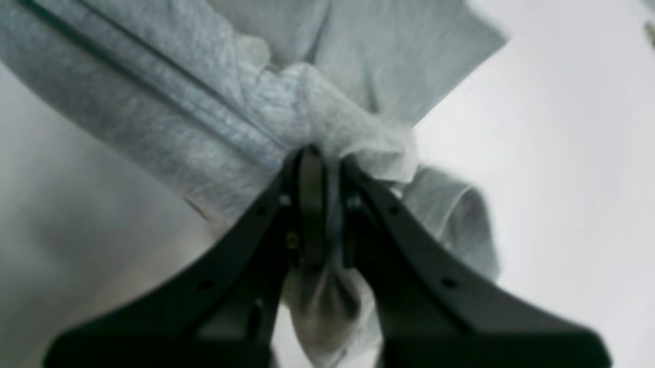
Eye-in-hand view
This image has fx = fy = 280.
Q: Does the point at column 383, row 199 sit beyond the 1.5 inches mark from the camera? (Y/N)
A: Y
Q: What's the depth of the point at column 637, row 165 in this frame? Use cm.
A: Estimated at 25.7 centimeters.
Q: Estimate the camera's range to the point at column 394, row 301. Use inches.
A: The camera is 2.9 inches from the point at column 394, row 301.
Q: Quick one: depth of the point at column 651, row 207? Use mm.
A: Estimated at 250 millimeters.
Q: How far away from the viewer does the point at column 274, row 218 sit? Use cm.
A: Somewhere near 8.2 centimeters.
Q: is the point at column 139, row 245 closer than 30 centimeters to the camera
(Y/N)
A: Y
